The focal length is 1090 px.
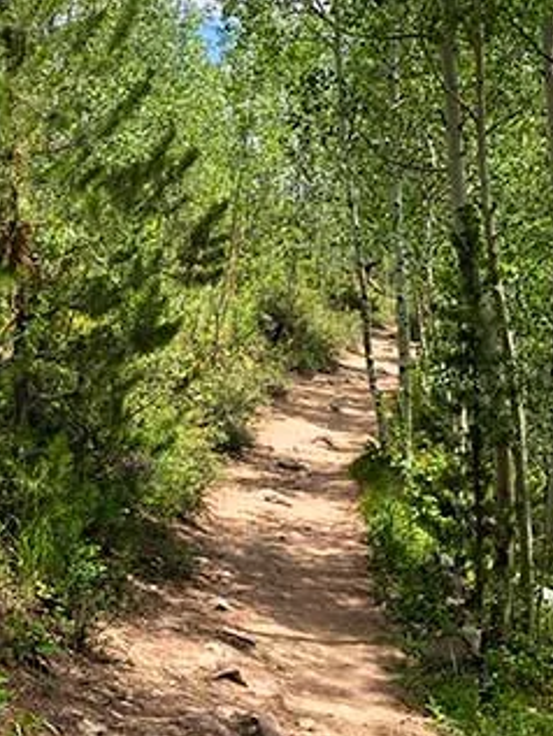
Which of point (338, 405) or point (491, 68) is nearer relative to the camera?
point (491, 68)

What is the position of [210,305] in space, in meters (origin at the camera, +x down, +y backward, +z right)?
(-1.10, -18.64, -1.14)

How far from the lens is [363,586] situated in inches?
452

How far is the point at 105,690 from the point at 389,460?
828 cm

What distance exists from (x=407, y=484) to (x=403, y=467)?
224mm

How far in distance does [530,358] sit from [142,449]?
16.1ft

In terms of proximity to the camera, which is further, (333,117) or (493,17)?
(333,117)

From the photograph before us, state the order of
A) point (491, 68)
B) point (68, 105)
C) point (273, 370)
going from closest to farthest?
1. point (68, 105)
2. point (491, 68)
3. point (273, 370)

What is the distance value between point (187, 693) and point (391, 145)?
9.24m

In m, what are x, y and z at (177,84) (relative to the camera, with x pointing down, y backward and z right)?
(-4.96, -18.68, -1.73)

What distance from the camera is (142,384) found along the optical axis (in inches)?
403

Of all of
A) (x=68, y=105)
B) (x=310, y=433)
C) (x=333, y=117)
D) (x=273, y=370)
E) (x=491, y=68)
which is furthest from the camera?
(x=273, y=370)

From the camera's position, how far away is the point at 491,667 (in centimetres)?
913

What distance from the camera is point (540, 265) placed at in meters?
13.3

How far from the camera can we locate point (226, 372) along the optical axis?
17.7 m

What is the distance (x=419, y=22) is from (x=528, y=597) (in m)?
5.37

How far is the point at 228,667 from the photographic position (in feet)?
27.3

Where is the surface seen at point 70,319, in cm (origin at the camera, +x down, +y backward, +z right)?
(-37, -806, -152)

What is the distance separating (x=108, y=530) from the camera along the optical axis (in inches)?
373

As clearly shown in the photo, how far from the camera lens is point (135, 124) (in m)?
13.7

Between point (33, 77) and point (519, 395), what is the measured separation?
495 centimetres

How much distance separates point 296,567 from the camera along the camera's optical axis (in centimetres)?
1173

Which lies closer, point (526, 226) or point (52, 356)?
point (52, 356)
